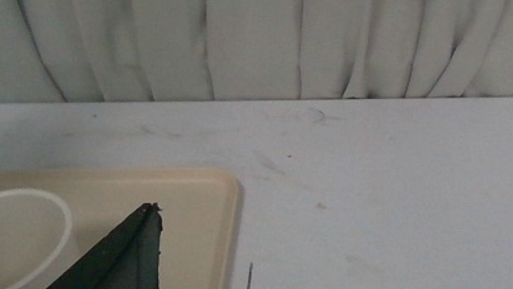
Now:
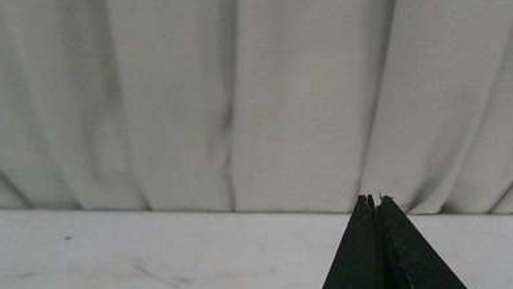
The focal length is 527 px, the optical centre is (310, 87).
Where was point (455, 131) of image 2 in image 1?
[357, 20]
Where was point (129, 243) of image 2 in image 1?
[138, 118]
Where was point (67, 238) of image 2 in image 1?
[95, 116]
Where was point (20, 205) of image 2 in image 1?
[58, 98]
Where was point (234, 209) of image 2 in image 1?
[213, 97]
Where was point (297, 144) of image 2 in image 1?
[252, 37]
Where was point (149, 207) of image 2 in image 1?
[152, 97]
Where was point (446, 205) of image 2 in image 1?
[370, 91]
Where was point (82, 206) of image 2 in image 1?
[103, 97]
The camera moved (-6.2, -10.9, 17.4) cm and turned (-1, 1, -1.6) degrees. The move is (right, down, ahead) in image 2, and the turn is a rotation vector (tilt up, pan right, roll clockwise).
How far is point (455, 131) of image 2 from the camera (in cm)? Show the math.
Match in image 1: (357, 20)
Lens distortion: small
Corrected for the turn = (357, 20) rotated by (1, -1, 1.6) degrees = (350, 12)
Parallax in y = 12 - 131 = -119 px
Pixels from centre = 12 - 87 = -75 px
Depth = (focal length × move down - pixels from centre × move ahead) / parallax = (527 × (-10.9) - (-75) × 17.4) / (-119) = (-5744.3 - (-1305)) / (-119) = -4439.3 / (-119) = 37.3 cm
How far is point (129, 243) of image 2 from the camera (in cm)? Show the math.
Match in image 1: (138, 118)
Lens distortion: small
Corrected for the turn = (138, 118) rotated by (1, -1, 1.6) degrees = (127, 104)
Parallax in y = 104 - 243 = -139 px
Pixels from centre = 104 - 87 = 17 px
Depth = (focal length × move down - pixels from centre × move ahead) / parallax = (527 × (-10.9) - 17 × 17.4) / (-139) = (-5744.3 - 295.8) / (-139) = -6040.1 / (-139) = 43.5 cm
